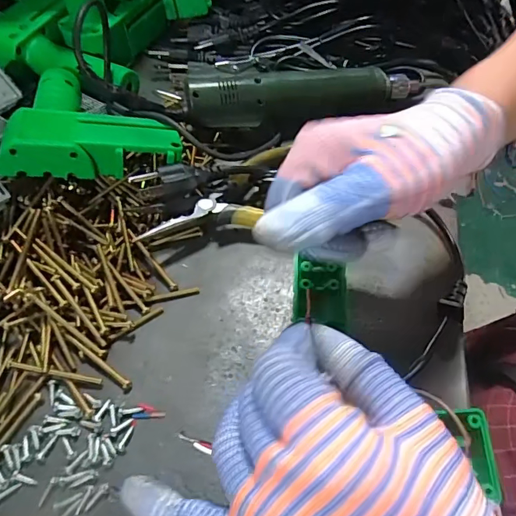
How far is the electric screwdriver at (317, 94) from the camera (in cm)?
39.5
